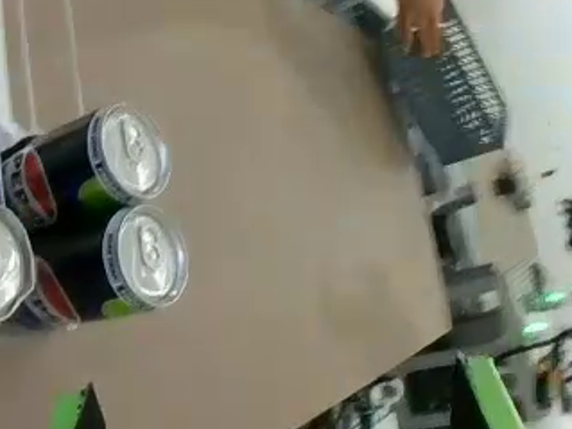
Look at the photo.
Tell me if the point at <420, 6> is nearer to the camera than 50 in.
Answer: Yes
The point at <384, 171>: less than 100 in from camera?
Answer: Yes
Relative to the camera, is the point at <485, 133> nearer than the point at <219, 148>?
Answer: No
How much distance lies between the point at <420, 6> and the point at <280, 300>, point to point (inches)?
Answer: Approx. 19.4 in
Is the point at <160, 322> at a shallower depth than the point at <280, 300>?
Answer: Yes
How far back from the lens is the point at <51, 370> (inches)?
Answer: Approx. 17.0 in
